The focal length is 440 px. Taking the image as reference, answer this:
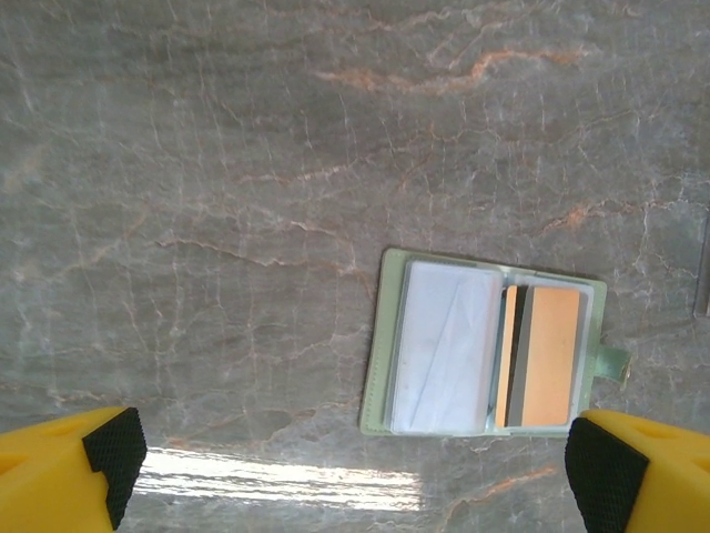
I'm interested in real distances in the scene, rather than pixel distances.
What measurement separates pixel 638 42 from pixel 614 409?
0.25m

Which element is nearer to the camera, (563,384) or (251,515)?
(251,515)

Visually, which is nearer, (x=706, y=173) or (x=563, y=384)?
(x=563, y=384)

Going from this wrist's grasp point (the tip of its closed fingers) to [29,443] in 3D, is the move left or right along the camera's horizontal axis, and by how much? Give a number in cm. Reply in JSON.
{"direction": "left", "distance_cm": 5.5}

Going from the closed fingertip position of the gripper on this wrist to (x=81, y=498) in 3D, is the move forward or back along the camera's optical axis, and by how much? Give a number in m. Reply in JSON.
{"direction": "back", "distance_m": 0.019}

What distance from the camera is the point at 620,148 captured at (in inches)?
11.43

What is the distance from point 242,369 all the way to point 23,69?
166mm

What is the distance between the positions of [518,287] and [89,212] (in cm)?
23.2

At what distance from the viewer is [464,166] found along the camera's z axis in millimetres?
255

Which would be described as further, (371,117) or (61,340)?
(371,117)

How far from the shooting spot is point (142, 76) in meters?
0.20

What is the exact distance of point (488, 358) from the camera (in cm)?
25.7

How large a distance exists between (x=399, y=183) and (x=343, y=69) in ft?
0.22

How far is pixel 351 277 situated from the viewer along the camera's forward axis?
23.7 cm

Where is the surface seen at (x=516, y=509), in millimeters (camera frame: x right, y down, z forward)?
(108, 156, 280)

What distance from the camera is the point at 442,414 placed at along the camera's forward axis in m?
0.25

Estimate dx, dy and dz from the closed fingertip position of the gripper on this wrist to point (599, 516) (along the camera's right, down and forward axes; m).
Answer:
(0.047, 0.013, -0.010)

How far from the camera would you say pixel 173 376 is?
21.2cm

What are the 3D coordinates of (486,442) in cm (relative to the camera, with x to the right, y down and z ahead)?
(8.5, 10.9, 27.0)

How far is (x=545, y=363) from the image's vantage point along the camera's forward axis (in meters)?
0.27

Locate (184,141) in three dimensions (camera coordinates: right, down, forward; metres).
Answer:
(-0.079, -0.060, 0.208)

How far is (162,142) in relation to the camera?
0.673 ft

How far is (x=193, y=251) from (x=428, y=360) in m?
0.14

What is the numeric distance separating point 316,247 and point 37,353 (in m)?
0.14

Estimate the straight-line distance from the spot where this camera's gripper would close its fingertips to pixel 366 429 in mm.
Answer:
161

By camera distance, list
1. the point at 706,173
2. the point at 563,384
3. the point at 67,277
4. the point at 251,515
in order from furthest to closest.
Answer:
the point at 706,173 > the point at 563,384 > the point at 251,515 > the point at 67,277

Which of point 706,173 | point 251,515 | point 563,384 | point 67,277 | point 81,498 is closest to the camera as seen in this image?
point 81,498
